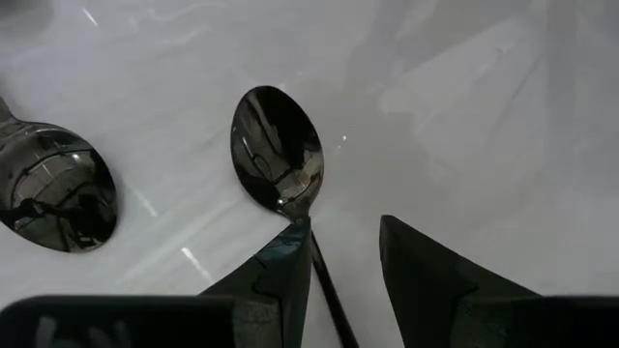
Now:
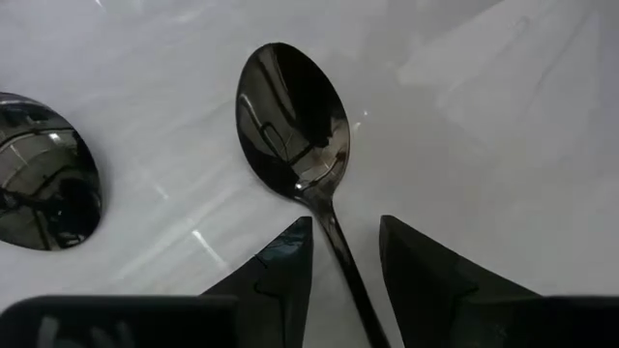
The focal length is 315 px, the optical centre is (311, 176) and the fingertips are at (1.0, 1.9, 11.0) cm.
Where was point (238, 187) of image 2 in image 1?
[230, 202]
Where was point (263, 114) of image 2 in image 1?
[253, 143]
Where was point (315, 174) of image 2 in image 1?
[294, 192]
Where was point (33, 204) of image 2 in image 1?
[57, 213]
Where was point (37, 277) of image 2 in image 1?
[59, 274]
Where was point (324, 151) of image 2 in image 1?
[301, 173]
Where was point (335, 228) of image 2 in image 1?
[311, 237]
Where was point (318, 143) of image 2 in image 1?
[297, 166]
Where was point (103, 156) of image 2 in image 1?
[118, 173]
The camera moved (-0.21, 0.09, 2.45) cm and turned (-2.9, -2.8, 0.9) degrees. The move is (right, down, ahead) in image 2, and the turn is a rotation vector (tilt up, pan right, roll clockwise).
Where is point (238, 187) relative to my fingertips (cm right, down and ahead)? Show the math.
Match in image 1: (230, 202)
Lens distortion: small
With the camera's turn undone = (230, 202) rotated by (2.9, 2.8, -0.9) degrees = (247, 187)
Shift in x = 247 − 238 = 9 px, too small to triangulate
Estimated depth ≈ 11.1 cm
Right of the camera = (x − centre x) × depth / focal length = (238 − 311) × 11.1 / 315 = -2.6 cm
Down from the camera = (y − centre y) × depth / focal length = (187 − 176) × 11.1 / 315 = 0.4 cm
Offset = (right, down, depth) − fingertips = (-2.6, 0.4, 11.1) − (1.0, 1.9, 11.0) = (-3.6, -1.5, 0.1) cm
If I closed now, would that point be between the fingertips? maybe
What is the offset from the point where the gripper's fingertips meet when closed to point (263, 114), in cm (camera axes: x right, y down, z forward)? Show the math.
Match in image 1: (253, 143)
Lens distortion: small
With the camera's turn undone = (253, 143) rotated by (2.9, 2.8, -0.9) degrees = (268, 128)
Shift in y = 128 − 114 = 14 px
Pixels from centre = 128 − 176 = -48 px
Depth = (focal length × move down − pixels from centre × move ahead) / shift = (315 × 0.09 − (-48) × 2.45) / 14 = (28.35 − (-117.6)) / 14 = 145.95 / 14 = 10.4 cm
Right of the camera = (x − centre x) × depth / focal length = (263 − 311) × 10.4 / 315 = -1.6 cm
Down from the camera = (y − centre y) × depth / focal length = (114 − 176) × 10.4 / 315 = -2.0 cm
Offset = (right, down, depth) − fingertips = (-1.6, -2.0, 10.4) − (1.0, 1.9, 11.0) = (-2.6, -3.9, -0.6) cm
If I closed now, would that point be between the fingertips? no
